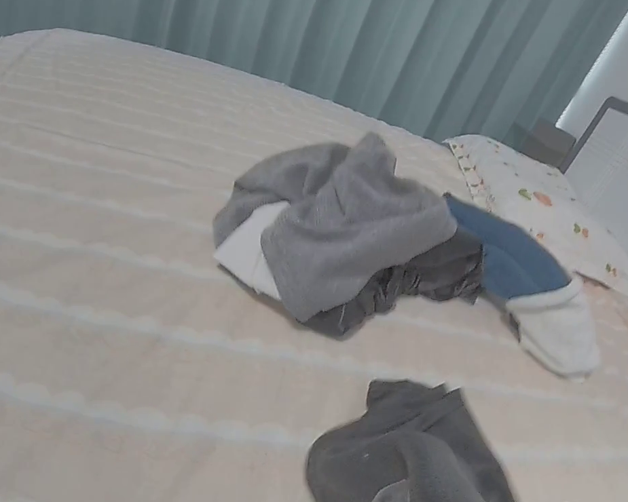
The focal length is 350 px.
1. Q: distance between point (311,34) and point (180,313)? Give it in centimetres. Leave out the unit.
138.2
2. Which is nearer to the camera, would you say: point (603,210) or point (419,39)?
point (603,210)
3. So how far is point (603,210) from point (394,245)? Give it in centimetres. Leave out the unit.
88.4
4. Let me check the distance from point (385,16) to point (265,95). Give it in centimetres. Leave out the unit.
68.5
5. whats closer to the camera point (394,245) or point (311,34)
point (394,245)
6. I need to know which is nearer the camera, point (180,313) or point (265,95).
point (180,313)
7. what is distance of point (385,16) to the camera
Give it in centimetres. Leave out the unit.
124.5
